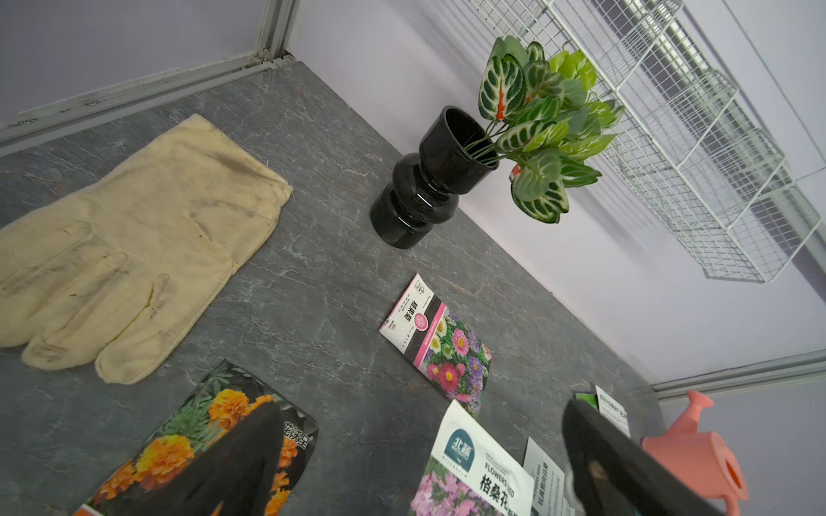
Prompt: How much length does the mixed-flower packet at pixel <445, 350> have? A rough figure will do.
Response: Roughly 7 inches.

